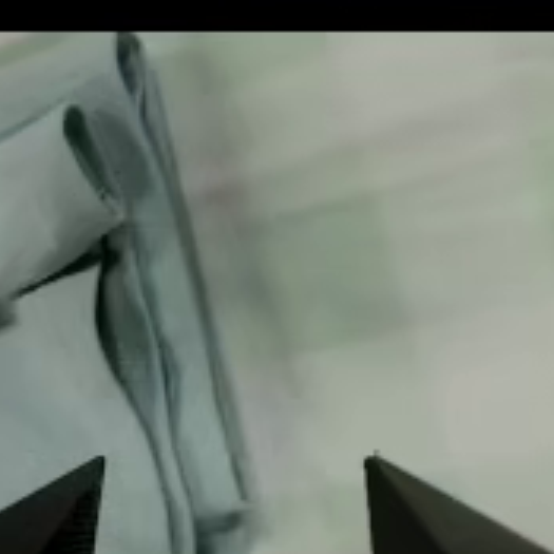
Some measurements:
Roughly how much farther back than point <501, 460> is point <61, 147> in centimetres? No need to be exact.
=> Relative to the camera, point <61, 147> is deeper than point <501, 460> by 4 centimetres.
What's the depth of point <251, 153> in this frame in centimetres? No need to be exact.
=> Measured from the camera, point <251, 153> is 21 centimetres away.
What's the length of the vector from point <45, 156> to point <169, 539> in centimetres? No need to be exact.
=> The distance of point <45, 156> from point <169, 539> is about 13 centimetres.
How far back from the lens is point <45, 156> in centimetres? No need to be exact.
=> The distance from the camera to point <45, 156> comes out to 23 centimetres.
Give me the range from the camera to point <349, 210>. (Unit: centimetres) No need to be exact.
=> Measured from the camera, point <349, 210> is 20 centimetres away.
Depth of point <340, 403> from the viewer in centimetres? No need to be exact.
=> Seen from the camera, point <340, 403> lies at a depth of 20 centimetres.
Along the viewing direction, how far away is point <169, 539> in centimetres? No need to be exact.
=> The distance from the camera to point <169, 539> is 23 centimetres.
